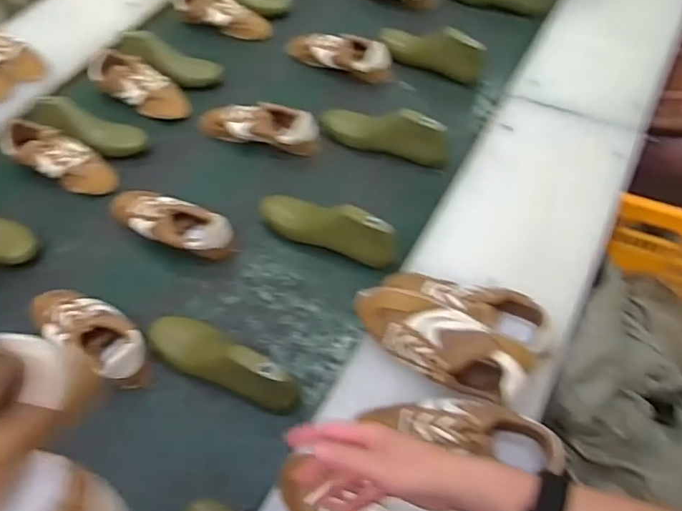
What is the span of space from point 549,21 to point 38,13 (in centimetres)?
119.9

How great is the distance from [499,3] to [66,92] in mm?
992

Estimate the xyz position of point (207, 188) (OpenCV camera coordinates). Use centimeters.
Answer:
(-26.4, -13.1, 108.0)

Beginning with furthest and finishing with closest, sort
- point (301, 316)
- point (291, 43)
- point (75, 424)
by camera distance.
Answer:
point (291, 43) → point (301, 316) → point (75, 424)

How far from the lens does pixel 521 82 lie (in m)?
1.14

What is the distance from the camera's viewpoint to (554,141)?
3.192ft

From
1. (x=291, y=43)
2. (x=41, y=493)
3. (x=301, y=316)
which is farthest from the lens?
(x=291, y=43)

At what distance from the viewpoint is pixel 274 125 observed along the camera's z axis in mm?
1036

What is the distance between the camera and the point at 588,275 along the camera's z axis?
816 mm

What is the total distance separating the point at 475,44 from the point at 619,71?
275mm

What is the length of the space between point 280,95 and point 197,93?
17.7 centimetres

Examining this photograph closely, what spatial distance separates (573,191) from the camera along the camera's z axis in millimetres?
881

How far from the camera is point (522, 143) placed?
3.199ft

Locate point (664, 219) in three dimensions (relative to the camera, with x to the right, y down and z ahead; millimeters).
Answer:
(655, -70, 1145)

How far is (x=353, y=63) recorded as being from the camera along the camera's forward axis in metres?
1.15

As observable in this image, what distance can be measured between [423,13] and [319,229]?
768mm

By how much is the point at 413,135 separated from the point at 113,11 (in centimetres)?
92.5

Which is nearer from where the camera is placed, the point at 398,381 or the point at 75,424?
the point at 75,424

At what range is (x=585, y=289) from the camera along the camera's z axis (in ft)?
2.65

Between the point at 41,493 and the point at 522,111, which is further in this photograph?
the point at 522,111

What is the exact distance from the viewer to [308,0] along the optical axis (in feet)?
4.58

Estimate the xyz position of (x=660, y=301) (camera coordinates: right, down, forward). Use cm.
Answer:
(61.2, 9.1, 107.3)

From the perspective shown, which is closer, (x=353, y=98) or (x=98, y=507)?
(x=98, y=507)
